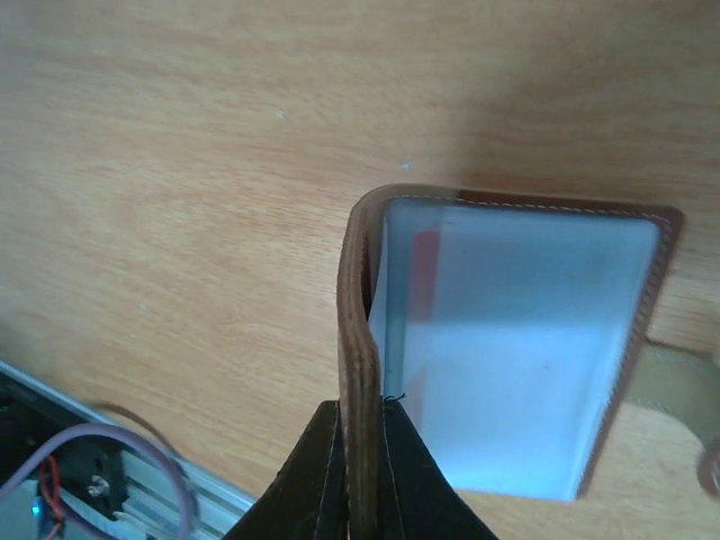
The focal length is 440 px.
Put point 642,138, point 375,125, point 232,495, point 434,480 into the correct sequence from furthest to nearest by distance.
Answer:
1. point 232,495
2. point 375,125
3. point 642,138
4. point 434,480

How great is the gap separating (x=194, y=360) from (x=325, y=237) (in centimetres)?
11.1

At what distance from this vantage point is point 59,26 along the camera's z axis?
0.651 ft

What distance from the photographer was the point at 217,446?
24.2 cm

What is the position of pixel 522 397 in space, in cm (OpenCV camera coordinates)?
(5.2, 4.1, 13.7)

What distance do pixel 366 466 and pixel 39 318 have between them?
0.306m

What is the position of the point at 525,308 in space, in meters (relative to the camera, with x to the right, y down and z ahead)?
(0.049, 0.012, 0.127)

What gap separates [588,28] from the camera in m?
0.112

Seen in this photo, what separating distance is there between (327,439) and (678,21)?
122mm

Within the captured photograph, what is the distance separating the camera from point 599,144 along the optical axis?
118 millimetres

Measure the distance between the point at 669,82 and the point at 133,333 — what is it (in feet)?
0.848

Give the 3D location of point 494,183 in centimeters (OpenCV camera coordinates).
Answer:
(4.2, -2.5, 13.4)

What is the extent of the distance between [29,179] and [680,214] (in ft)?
0.989

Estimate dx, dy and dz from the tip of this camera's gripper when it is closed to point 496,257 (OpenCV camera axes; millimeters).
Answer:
(39, -37, 29)

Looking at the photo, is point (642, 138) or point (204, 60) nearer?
point (642, 138)

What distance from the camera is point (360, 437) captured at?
74mm

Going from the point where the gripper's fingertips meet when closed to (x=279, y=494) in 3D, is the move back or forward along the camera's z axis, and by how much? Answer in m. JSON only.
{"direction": "back", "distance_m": 0.037}

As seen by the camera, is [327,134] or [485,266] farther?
[327,134]

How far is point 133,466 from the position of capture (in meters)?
0.289

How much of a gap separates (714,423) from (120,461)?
12.50 inches

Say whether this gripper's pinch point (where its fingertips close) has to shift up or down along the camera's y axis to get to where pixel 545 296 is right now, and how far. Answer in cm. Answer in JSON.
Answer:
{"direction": "up", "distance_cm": 2.5}

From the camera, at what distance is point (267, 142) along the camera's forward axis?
16.6 centimetres

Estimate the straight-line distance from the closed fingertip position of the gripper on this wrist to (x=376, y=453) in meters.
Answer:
0.023

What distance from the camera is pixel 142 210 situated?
21.1 centimetres

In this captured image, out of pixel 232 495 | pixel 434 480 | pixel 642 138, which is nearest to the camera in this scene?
pixel 434 480

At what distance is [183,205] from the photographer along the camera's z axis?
0.645 ft

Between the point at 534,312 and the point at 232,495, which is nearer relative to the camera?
the point at 534,312
